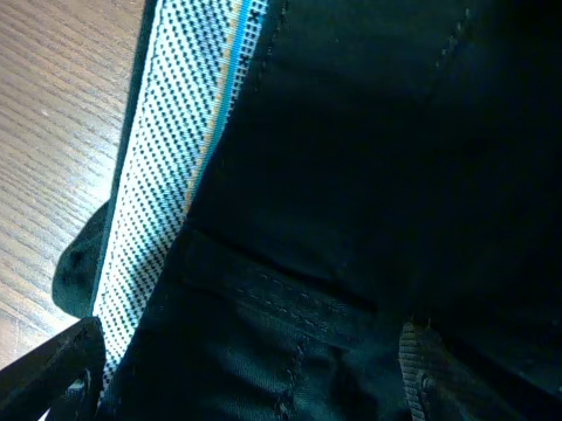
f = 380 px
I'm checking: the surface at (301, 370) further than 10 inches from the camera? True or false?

false

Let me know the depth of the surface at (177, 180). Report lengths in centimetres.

9.6 centimetres.

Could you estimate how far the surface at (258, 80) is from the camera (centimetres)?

About 9.4 centimetres from the camera.

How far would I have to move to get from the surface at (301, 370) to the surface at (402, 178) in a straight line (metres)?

Somewhere around 0.061 metres.

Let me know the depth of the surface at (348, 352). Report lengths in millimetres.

That's 110 millimetres.

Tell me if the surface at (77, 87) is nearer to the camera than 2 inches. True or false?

false

